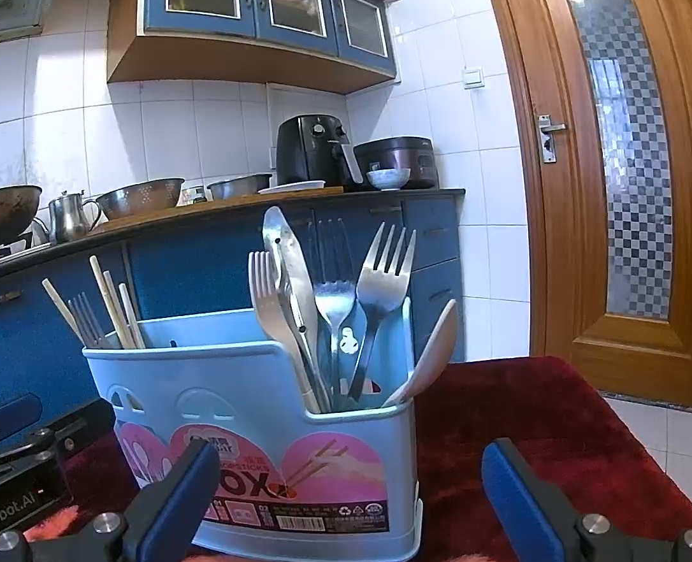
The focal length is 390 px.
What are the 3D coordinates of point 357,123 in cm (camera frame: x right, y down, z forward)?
(5.1, -74.8, 175.2)

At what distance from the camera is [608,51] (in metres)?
0.971

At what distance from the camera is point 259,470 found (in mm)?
174

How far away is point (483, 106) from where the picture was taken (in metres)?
1.353

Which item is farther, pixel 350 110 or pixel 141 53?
pixel 350 110

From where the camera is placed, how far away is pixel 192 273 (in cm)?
72.2

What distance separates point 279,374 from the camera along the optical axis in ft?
0.524

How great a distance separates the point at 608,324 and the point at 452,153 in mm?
894

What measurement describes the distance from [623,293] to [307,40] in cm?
140.1

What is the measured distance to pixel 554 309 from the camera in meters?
1.338

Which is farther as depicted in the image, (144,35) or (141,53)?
(141,53)

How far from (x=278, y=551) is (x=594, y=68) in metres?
1.554

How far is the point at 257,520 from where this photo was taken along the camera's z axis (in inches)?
7.22

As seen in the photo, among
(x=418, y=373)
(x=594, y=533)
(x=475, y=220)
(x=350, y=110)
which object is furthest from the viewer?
(x=350, y=110)

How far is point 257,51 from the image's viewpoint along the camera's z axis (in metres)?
1.088

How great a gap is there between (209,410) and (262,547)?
9.7 centimetres

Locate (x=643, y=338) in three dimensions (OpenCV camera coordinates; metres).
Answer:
(1.072, 0.161, 1.104)

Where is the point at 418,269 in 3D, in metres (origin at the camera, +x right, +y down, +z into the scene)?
(0.244, -0.040, 1.315)

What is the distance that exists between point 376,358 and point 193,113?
1.305 metres

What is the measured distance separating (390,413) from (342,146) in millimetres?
1140

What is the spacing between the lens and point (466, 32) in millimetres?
1305

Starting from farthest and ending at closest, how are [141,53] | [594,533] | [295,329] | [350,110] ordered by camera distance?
[350,110] → [141,53] → [295,329] → [594,533]
